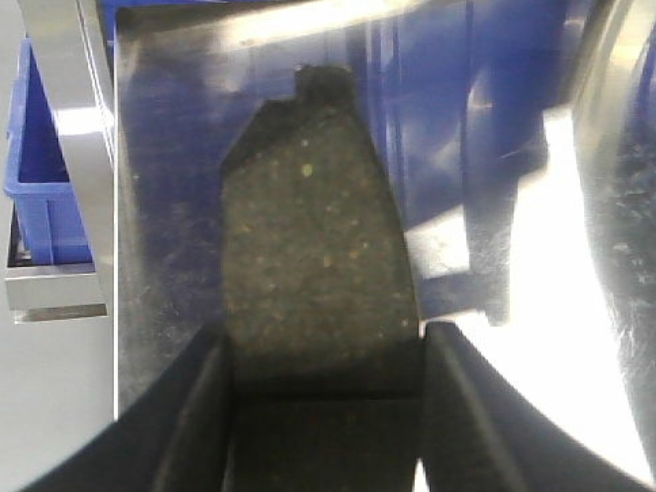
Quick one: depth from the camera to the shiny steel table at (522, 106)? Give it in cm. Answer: About 55.0 cm from the camera.
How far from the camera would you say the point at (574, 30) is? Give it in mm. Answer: Looks like 640 mm.
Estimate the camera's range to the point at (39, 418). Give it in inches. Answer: Depth: 44.8 in.
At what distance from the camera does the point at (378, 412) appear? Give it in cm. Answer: Estimated at 11.8 cm.
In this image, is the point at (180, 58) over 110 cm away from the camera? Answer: No.
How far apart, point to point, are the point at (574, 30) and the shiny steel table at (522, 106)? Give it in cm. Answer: 15.2 cm or so.
